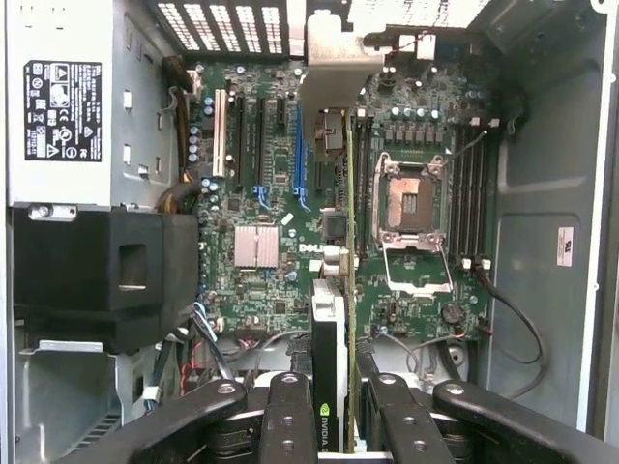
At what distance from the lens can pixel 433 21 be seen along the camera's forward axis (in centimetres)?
34.4

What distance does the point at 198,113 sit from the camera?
15.31 inches

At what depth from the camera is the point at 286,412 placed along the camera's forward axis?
0.087m

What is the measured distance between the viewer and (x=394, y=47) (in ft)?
1.226

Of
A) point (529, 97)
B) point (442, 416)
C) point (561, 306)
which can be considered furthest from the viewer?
point (529, 97)

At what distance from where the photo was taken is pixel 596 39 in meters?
0.263

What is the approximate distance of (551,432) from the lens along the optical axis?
0.080 m

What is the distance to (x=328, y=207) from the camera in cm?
39.4

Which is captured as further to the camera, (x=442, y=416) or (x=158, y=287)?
(x=158, y=287)

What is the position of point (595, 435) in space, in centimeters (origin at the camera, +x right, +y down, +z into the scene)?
(20.0, 13.9, 26.3)

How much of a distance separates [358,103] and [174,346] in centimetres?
30.2

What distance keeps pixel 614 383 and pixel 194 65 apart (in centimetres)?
44.5

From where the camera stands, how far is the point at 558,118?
310 mm

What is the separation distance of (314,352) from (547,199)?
0.934ft

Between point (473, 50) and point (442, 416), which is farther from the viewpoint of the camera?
point (473, 50)

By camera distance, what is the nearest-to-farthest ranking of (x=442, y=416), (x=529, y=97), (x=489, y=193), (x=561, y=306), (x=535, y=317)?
(x=442, y=416)
(x=561, y=306)
(x=535, y=317)
(x=529, y=97)
(x=489, y=193)

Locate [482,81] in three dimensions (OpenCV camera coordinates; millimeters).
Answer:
(181, -162, 393)

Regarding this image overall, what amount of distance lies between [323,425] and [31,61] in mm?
280

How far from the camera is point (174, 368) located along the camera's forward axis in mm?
365

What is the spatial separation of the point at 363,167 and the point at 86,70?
0.827ft

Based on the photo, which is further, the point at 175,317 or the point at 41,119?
the point at 175,317

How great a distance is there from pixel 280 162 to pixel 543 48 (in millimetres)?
254

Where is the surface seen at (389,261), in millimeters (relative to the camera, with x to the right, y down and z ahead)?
(85, 26, 400)
